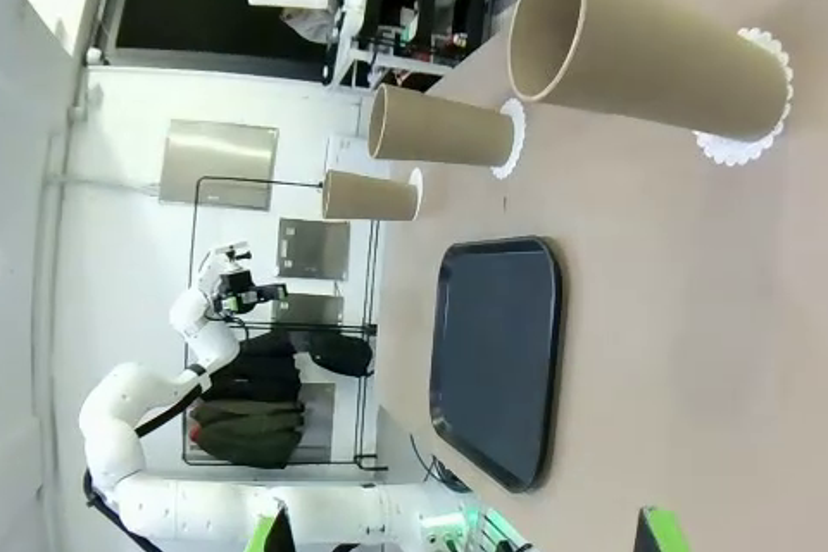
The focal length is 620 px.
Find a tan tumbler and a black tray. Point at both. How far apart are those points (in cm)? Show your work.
Tan tumbler: at (602, 45), depth: about 26.5 cm
Black tray: at (499, 304), depth: about 71.6 cm
Offset across the image: about 9.4 cm
Depth offset = 71.6 - 26.5 = 45.1 cm
Straight-line distance = sqrt(offset across the image^2 + depth offset^2) = sqrt(9.4^2 + 45.1^2) = 46.1 cm
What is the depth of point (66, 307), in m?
3.937
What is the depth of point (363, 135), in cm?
441.8
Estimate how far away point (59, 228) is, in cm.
385.0
